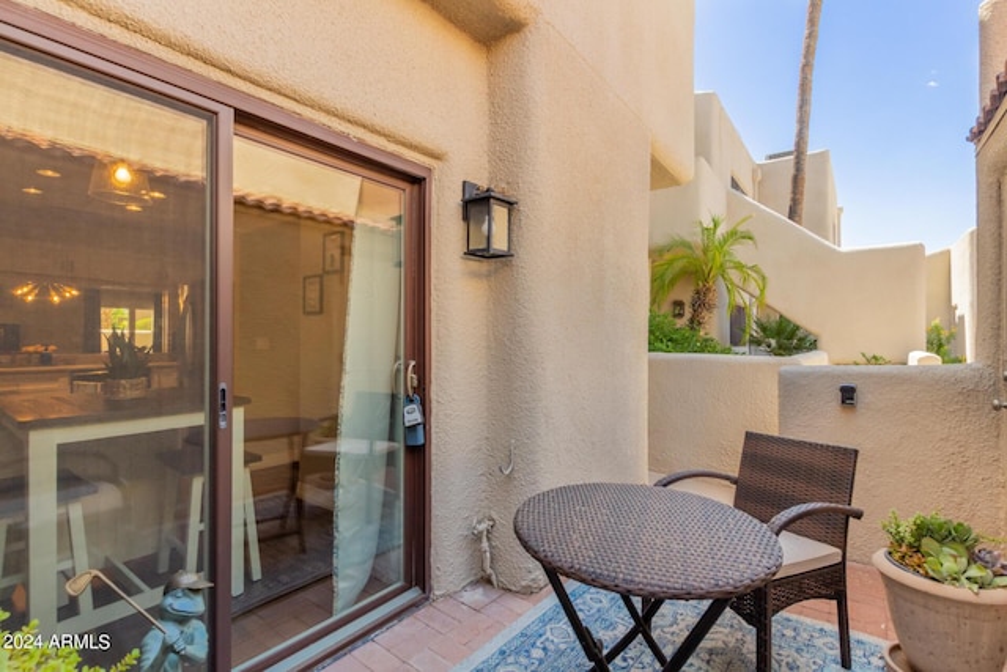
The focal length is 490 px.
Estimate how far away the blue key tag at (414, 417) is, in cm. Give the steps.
Edge pixels: (412, 394), (415, 447)
Actual size: about 34.4 cm
Apparent size = sqrt((415 - 412)^2 + (447 - 394)^2) = 53 px
Distance from the camera = focal length * actual size / apparent size = 490 * 34.4 / 53 = 318.0 cm
